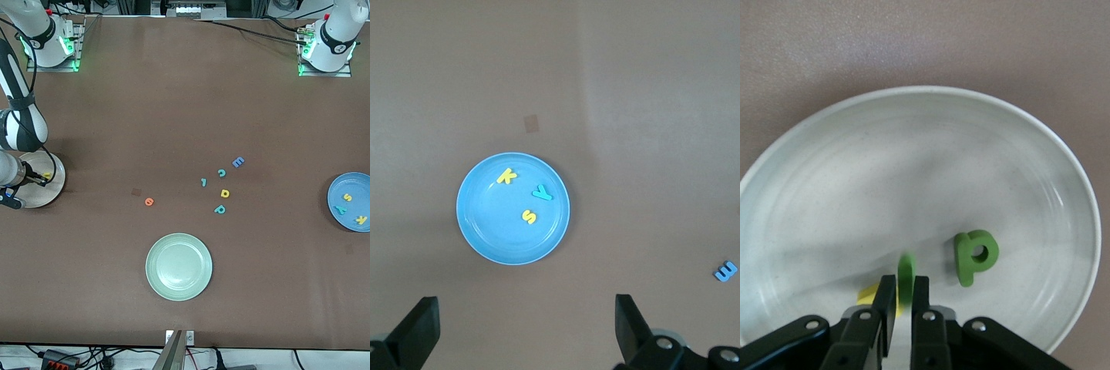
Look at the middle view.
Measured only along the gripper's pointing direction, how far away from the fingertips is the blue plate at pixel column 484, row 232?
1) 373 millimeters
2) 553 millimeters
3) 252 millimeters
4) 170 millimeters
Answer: 1) 373 millimeters
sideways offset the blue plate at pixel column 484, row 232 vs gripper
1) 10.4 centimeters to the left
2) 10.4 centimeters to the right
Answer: 1) 10.4 centimeters to the left
